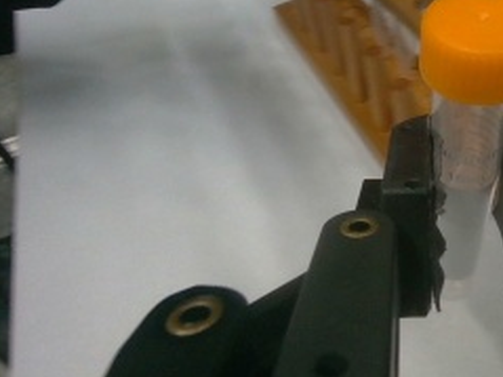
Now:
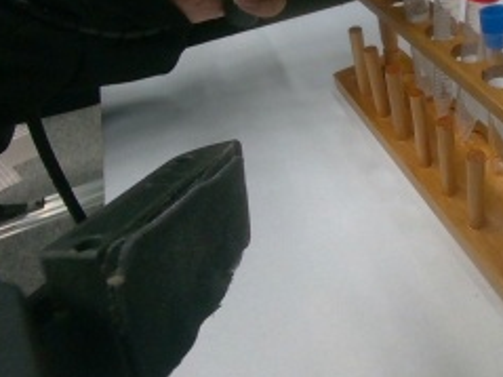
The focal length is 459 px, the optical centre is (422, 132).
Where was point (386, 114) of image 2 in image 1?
[323, 49]
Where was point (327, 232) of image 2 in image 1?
[256, 169]
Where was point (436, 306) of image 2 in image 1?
hidden
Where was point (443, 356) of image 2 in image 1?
hidden
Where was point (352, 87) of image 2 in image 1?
[292, 22]
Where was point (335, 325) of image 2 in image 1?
[258, 260]
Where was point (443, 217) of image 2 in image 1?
[376, 154]
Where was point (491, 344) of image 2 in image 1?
hidden
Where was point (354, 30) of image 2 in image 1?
out of view
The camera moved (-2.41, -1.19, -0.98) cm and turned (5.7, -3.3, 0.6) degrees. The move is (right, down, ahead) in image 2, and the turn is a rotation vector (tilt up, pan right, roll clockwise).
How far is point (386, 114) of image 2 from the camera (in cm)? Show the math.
Match in image 1: (323, 49)
Lens distortion: small
Corrected for the turn = (323, 49) rotated by (-5.7, 3.3, -0.6) degrees = (351, 97)
Shift in x = 351 - 386 = -35 px
Pixels from centre = 351 - 422 = -71 px
Depth = (focal length * move right - pixels from centre * move ahead) / shift = (459 * (-2.41) - (-71) * (-0.98)) / (-35) = (-1106.19 - 69.58) / (-35) = -1175.77 / (-35) = 33.6 cm
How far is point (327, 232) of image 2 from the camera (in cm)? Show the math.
Match in image 1: (256, 169)
Lens distortion: small
Corrected for the turn = (256, 169) rotated by (-5.7, 3.3, -0.6) degrees = (284, 216)
Shift in x = 284 - 327 = -43 px
Pixels from centre = 284 - 422 = -138 px
Depth = (focal length * move right - pixels from centre * move ahead) / shift = (459 * (-2.41) - (-138) * (-0.98)) / (-43) = (-1106.19 - 135.24) / (-43) = -1241.43 / (-43) = 28.9 cm
